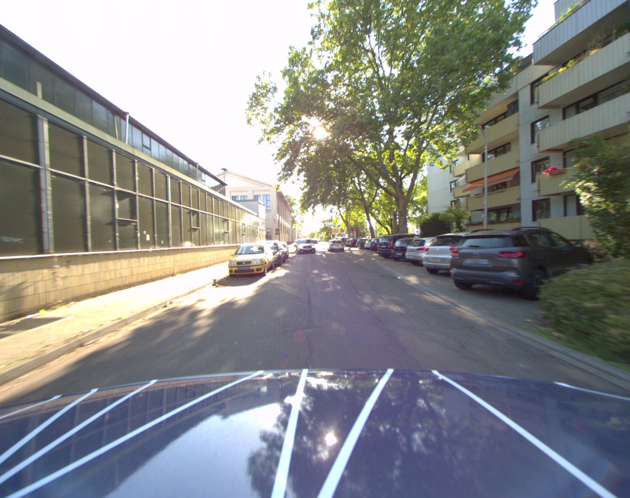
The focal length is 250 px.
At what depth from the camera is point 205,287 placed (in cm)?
895

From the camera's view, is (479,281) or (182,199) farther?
(182,199)

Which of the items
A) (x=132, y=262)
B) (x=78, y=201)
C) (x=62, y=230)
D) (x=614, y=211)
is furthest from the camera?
(x=614, y=211)

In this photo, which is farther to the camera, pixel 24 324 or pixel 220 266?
pixel 220 266

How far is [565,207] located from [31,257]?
81.3 ft

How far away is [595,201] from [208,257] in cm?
1688

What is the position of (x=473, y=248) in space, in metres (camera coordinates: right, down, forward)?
(4.01, -0.03, 6.60)

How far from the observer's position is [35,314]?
5.05 meters

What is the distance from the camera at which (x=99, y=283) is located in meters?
6.65

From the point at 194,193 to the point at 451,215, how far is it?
2634cm

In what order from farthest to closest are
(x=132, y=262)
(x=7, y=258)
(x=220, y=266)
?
(x=220, y=266) → (x=132, y=262) → (x=7, y=258)

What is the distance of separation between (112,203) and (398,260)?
14148 mm

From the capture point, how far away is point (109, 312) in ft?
18.7

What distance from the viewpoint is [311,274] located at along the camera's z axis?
1186cm

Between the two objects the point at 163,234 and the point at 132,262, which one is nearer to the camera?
the point at 132,262

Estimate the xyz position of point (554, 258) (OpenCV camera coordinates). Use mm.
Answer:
(5725, 214, 6287)

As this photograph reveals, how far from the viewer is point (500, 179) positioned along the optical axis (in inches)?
819

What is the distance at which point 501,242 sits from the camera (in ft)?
20.0

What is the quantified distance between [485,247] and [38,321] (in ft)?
32.9

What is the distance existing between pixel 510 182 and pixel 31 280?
85.1ft

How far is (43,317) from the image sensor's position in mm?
5204

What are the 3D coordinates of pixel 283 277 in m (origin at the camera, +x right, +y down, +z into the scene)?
(-1.49, 1.26, 11.35)

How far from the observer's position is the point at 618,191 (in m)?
8.86
